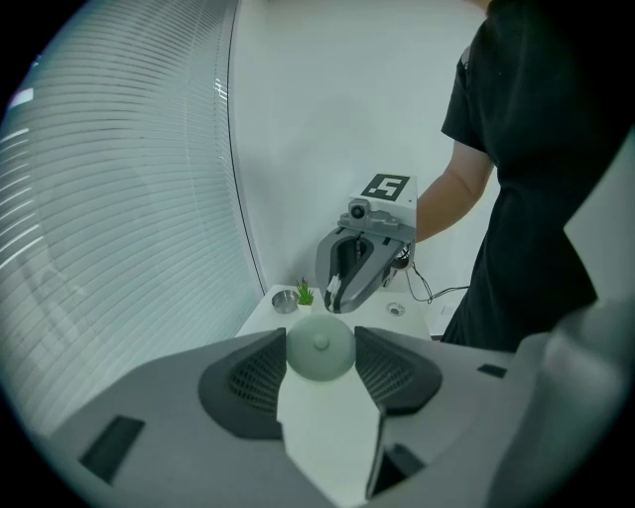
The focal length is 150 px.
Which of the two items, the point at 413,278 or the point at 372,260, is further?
the point at 413,278

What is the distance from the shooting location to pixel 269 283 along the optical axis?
2.283 ft

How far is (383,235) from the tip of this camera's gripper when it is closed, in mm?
117

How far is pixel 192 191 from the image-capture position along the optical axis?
13.03 inches

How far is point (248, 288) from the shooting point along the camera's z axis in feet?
1.983

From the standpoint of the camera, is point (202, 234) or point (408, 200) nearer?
point (408, 200)

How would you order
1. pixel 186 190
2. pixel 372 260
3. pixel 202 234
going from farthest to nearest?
pixel 202 234 → pixel 186 190 → pixel 372 260

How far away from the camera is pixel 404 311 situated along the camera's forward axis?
18.24 inches

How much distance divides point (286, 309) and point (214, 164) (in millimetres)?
550

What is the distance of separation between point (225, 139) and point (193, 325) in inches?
23.95

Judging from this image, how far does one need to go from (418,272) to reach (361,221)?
615 millimetres

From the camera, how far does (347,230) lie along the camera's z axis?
0.194m

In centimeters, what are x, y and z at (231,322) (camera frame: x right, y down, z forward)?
(-32.6, 26.4, 49.3)

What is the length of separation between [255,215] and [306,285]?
1.125 ft

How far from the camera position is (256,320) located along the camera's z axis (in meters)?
0.474

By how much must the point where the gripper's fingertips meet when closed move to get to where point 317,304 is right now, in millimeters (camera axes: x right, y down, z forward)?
(-11, 134, 427)

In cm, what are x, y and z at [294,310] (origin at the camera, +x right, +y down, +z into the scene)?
(-8.4, 20.3, 51.3)

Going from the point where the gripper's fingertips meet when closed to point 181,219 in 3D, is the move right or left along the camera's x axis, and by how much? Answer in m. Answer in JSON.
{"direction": "left", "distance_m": 0.366}

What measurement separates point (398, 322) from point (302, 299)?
325 millimetres

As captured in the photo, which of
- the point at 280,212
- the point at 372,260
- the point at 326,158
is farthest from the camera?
the point at 280,212

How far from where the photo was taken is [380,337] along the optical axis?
0.076m

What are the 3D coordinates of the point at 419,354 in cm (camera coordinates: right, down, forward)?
(4.3, 4.3, 4.9)

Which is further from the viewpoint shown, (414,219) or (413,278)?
(413,278)

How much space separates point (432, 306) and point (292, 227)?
3.006 feet

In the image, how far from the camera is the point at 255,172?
0.488m

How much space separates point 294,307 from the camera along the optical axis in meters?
0.525

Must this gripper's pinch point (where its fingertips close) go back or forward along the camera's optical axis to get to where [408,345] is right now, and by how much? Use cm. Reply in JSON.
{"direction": "back", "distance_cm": 5.1}
